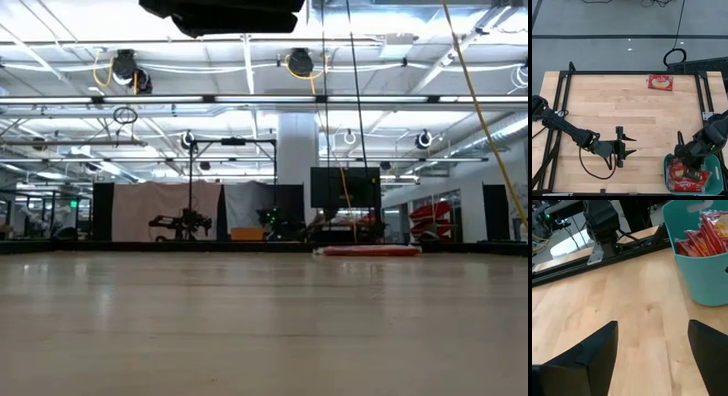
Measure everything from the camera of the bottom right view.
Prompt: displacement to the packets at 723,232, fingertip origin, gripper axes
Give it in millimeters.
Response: 134 mm to the right, 61 mm up, 219 mm forward

